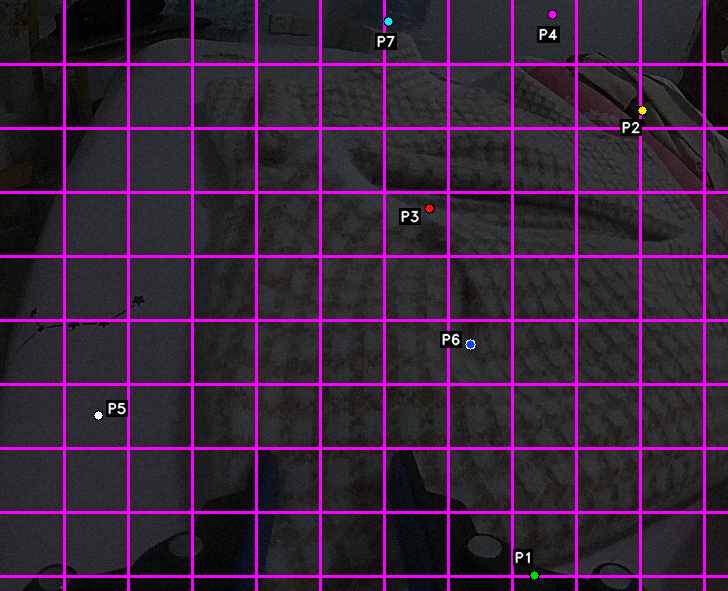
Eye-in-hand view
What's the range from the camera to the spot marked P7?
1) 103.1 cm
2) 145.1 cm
2)
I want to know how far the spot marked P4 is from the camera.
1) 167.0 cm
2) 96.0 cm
1)
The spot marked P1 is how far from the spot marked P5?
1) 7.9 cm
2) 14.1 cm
2)
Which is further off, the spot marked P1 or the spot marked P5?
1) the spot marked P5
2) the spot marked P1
1)
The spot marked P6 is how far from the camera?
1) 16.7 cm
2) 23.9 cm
1)
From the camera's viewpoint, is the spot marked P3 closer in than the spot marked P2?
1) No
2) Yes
2)
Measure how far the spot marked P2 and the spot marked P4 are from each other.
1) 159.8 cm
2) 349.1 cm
1)
